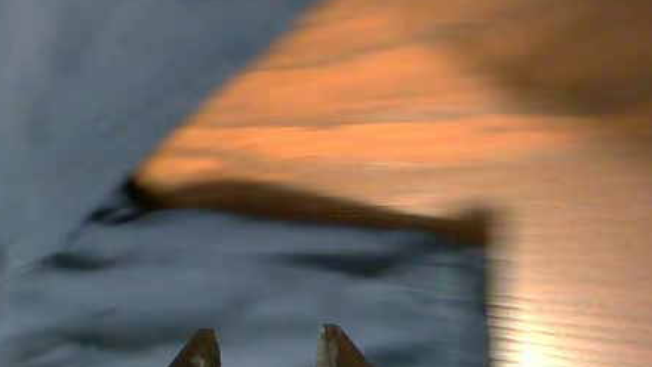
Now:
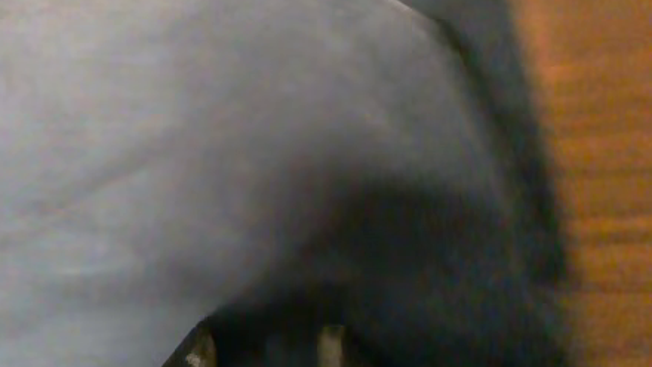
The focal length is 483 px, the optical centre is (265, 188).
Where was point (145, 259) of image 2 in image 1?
[157, 25]
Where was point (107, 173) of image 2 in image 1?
out of view
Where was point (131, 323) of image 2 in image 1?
[155, 57]
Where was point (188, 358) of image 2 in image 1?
on the gripper
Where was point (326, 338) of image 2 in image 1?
on the gripper
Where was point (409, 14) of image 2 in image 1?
out of view
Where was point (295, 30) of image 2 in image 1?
out of view
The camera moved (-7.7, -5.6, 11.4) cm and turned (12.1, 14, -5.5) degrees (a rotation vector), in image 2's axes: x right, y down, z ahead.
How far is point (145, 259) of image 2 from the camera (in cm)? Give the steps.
Match in image 1: (157, 25)
Lens distortion: small
Without the rotation = (157, 25) rotated by (-12.1, -14, 5.5) degrees = (45, 109)
Shift in y = 109 - 259 = -150 px
Pixels from centre = 109 - 188 = -79 px
Depth = (focal length * move down - pixels from centre * move ahead) / shift = (483 * (-5.6) - (-79) * 11.4) / (-150) = (-2704.8 - (-900.6)) / (-150) = -1804.2 / (-150) = 12.0 cm
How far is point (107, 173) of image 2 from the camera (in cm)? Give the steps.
Match in image 1: out of view, so can't triangulate
Depth ≈ 12.5 cm
